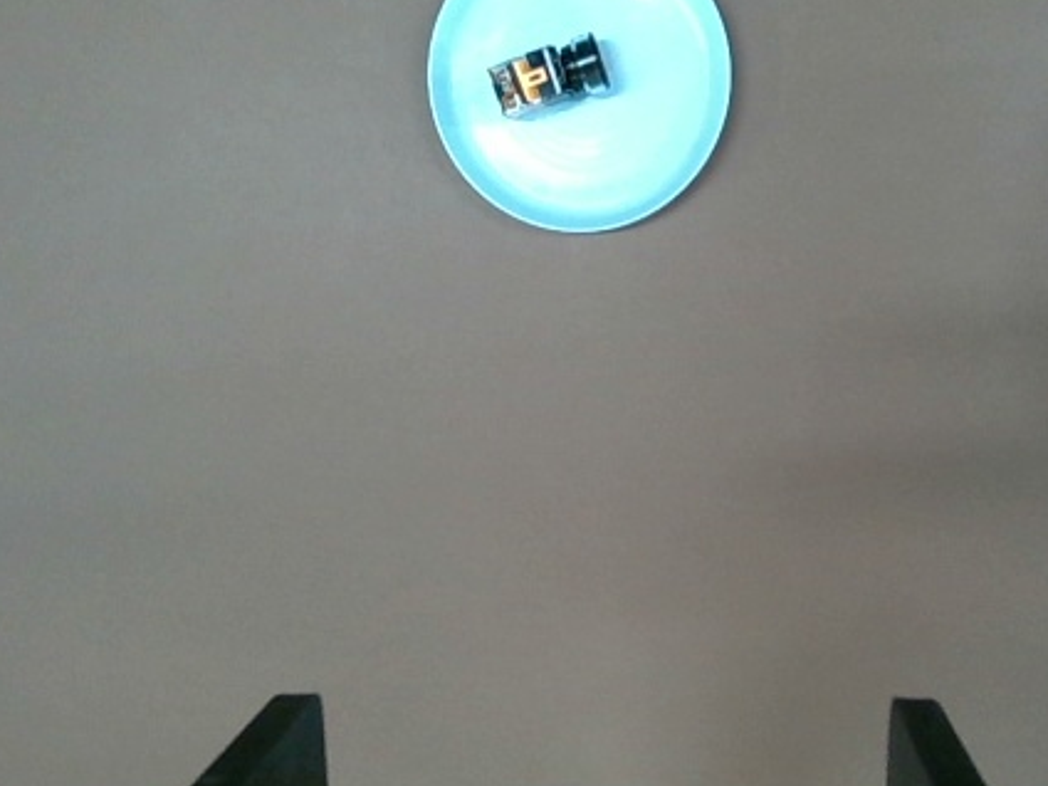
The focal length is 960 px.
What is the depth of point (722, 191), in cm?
60.7
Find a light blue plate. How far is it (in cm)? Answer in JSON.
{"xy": [601, 161], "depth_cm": 60.3}
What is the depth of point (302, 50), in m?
0.60
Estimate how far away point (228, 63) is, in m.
0.61
